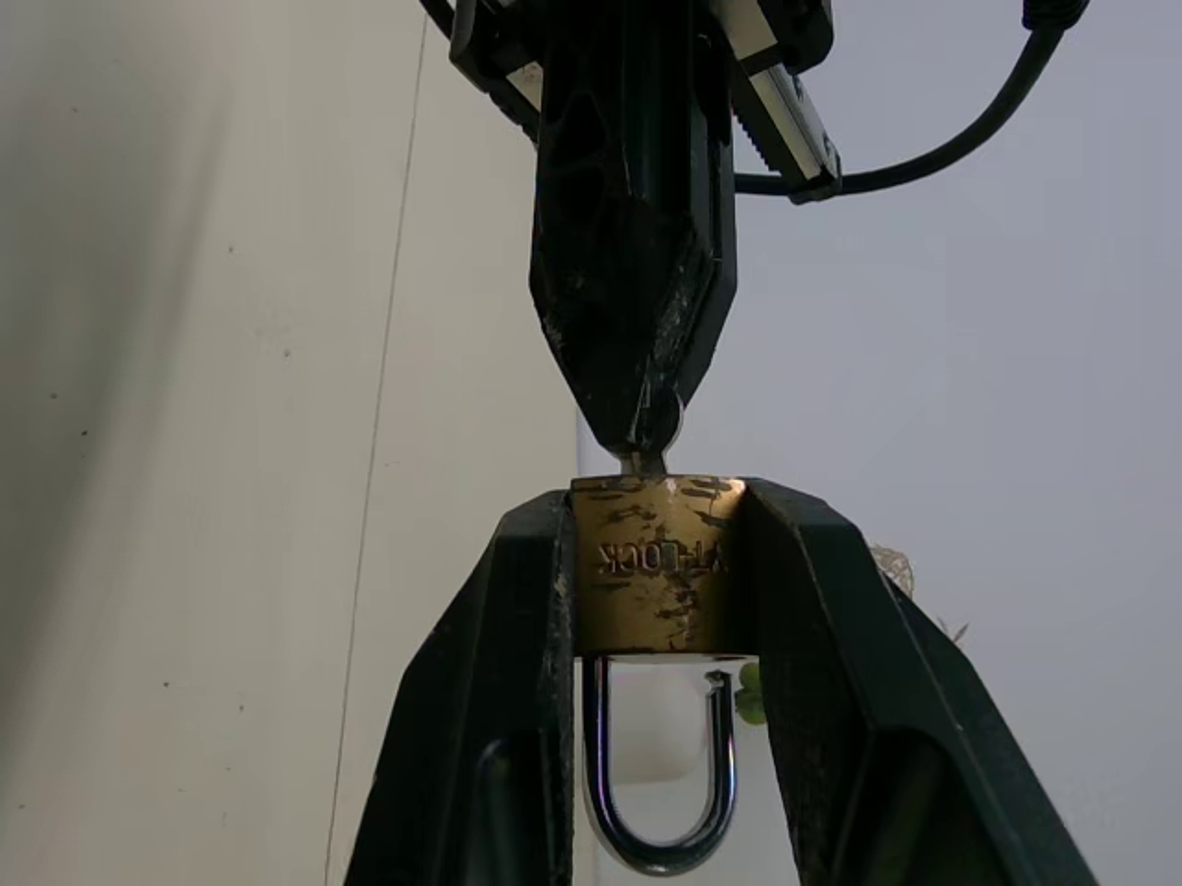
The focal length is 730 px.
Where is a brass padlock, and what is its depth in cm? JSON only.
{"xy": [660, 591], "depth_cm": 9.1}
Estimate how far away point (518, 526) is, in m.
0.087
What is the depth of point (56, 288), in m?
0.209
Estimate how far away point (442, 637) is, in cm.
7.0
